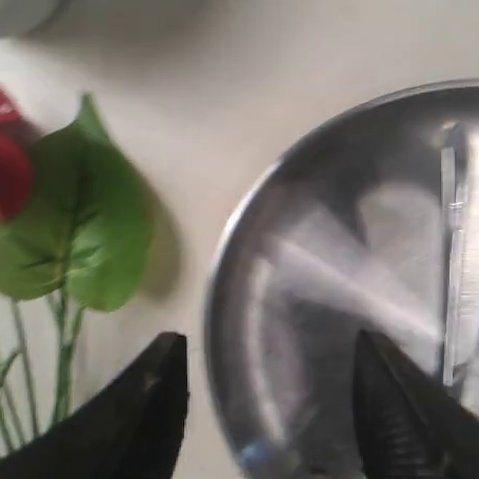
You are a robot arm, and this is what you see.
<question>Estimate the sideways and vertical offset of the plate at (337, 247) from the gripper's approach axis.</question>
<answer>It's 1.2 in right and 0.8 in down in the gripper's frame.</answer>
